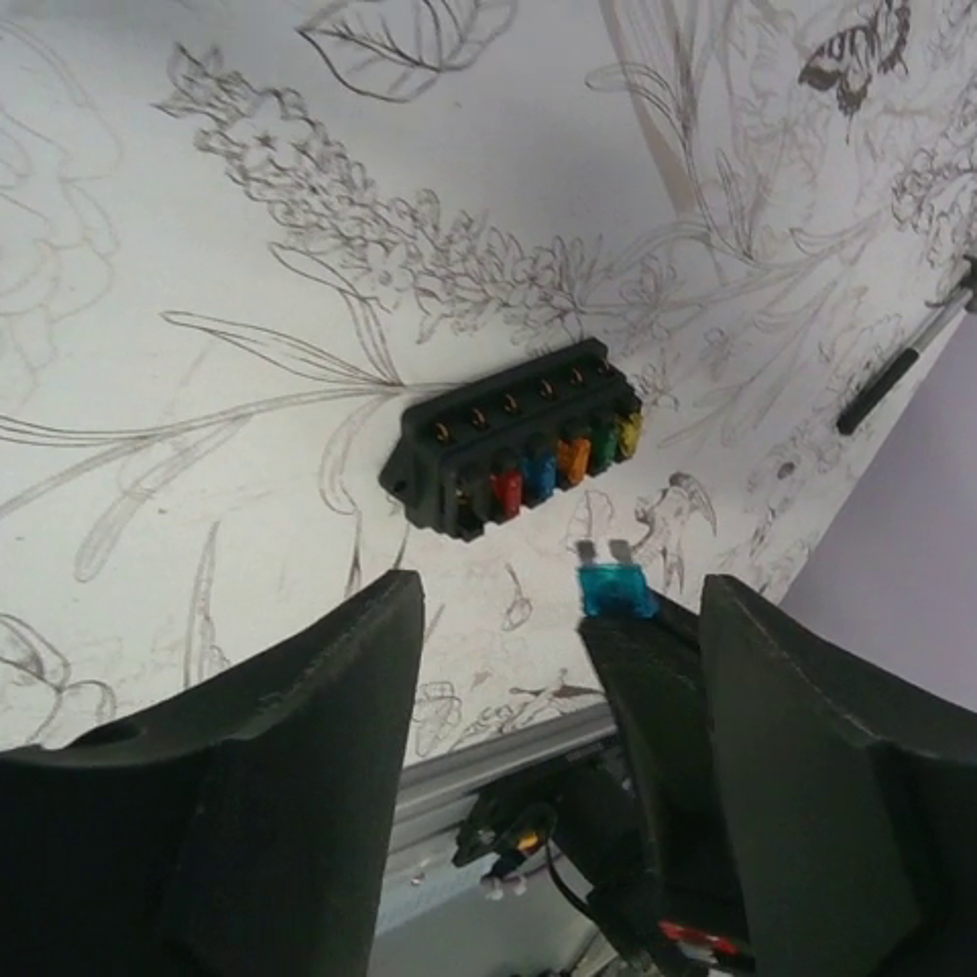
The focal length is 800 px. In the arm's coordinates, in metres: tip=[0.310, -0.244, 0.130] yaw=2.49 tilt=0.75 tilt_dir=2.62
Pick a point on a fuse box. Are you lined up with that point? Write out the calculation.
Fuse box: pixel (511, 440)
Where the gripper would land if lowered vertically: (233, 317)
Gap right in the image ≈ 0.071 m
Gap up in the image ≈ -0.070 m
Image right, in the arm's axes = (cos(yaw), sin(yaw)) = (cos(2.49), sin(2.49)) = (-0.795, 0.606)
Image up, in the arm's axes = (-sin(yaw), cos(yaw)) = (-0.606, -0.795)
Move = gap right * image right + gap up * image up = 0.071 * (-0.795, 0.606) + (-0.070) * (-0.606, -0.795) = (-0.014, 0.099) m
Target = tip + move = (0.310, -0.244) + (-0.014, 0.099) = (0.296, -0.145) m
Distance to move = sqrt((-0.014)^2 + 0.099^2) = 0.100 m
Lined up (within 0.02 m)? 0.100 >= 0.02, so no
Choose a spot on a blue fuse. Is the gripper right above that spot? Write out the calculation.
Blue fuse: pixel (613, 591)
Where the gripper would land if lowered vertically: (233, 317)
Gap right in the image ≈ 0.030 m
Gap up in the image ≈ -0.034 m
Image right, in the arm's axes = (cos(yaw), sin(yaw)) = (cos(2.49), sin(2.49)) = (-0.795, 0.606)
Image up, in the arm's axes = (-sin(yaw), cos(yaw)) = (-0.606, -0.795)
Move = gap right * image right + gap up * image up = 0.030 * (-0.795, 0.606) + (-0.034) * (-0.606, -0.795) = (-0.003, 0.045) m
Target = tip + move = (0.310, -0.244) + (-0.003, 0.045) = (0.307, -0.199) m
Distance to move = sqrt((-0.003)^2 + 0.045^2) = 0.045 m
Lined up (within 0.02 m)? 0.045 >= 0.02, so no
